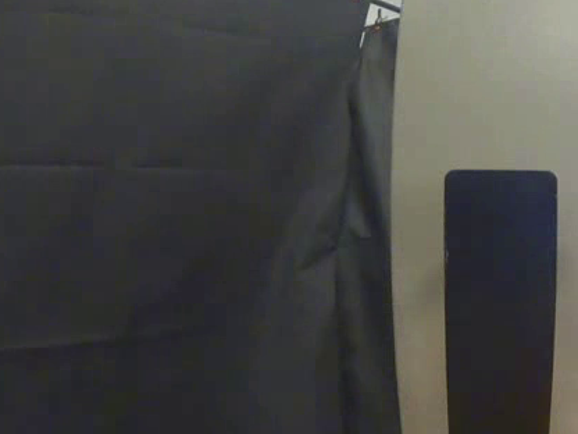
what is distance between the spot at pixel (512,238) and the tall black handle at (502,302)
Use a full sentence. Answer: As the crow flies, the spot at pixel (512,238) to the tall black handle at (502,302) is 0.019 m.
What's the range from the camera to the tall black handle at (502,302)? Use a full sentence. Answer: The range from the camera to the tall black handle at (502,302) is 0.102 m.
how far is the spot at pixel (178,419) from the spot at pixel (354,388) in real life
Use a full sentence. Answer: A straight line from the spot at pixel (354,388) to the spot at pixel (178,419) would be 0.370 m long.
What's the camera depth reading for the spot at pixel (512,238)? Use a full sentence. Answer: The image puts the spot at pixel (512,238) at a depth of 0.101 m.
Quick one: depth of the spot at pixel (178,419)? Use a full sentence. Answer: The range from the camera to the spot at pixel (178,419) is 0.748 m.
Not the pixel distance, the real one: how far is the spot at pixel (184,354) from the spot at pixel (116,278)? Use a full sentence. Answer: The distance of the spot at pixel (184,354) from the spot at pixel (116,278) is about 0.192 m.
How far is the spot at pixel (184,354) from me, looking through this camera? Use a full sentence. Answer: Relative to the camera, the spot at pixel (184,354) sits at a depth of 0.784 m.
What is the distance between the camera and the spot at pixel (354,388)? Use a full sentence. Answer: The spot at pixel (354,388) lies at roughly 0.863 m from the camera.
